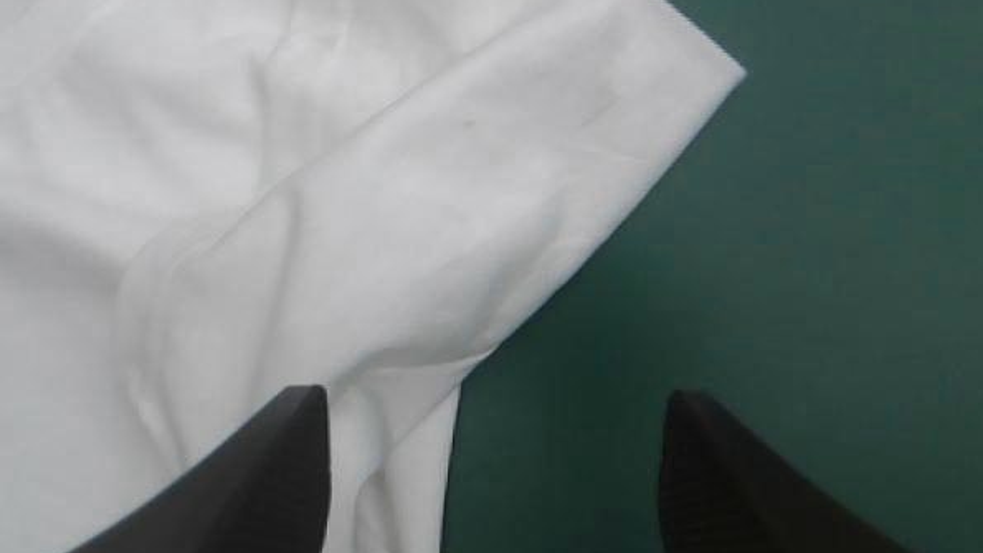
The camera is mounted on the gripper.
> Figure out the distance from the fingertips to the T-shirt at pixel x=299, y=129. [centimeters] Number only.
16.1
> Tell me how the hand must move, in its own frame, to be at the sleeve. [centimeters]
left: 0.3, up: 2.4, forward: 15.4
